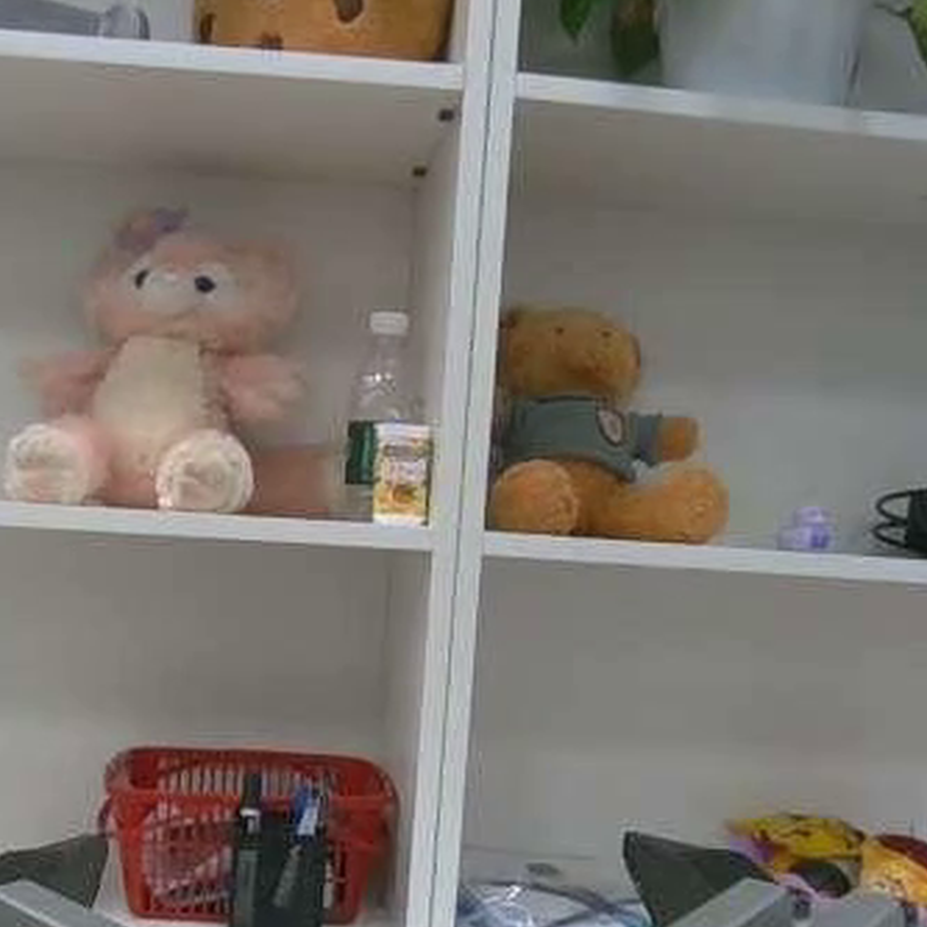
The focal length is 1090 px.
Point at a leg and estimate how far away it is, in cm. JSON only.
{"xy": [59, 457], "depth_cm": 84.6}
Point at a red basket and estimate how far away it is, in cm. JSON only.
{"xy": [171, 797], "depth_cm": 89.2}
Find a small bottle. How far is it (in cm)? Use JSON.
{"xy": [379, 402], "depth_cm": 91.9}
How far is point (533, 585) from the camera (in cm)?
108.8
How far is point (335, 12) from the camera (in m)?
0.875
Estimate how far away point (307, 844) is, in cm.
82.4
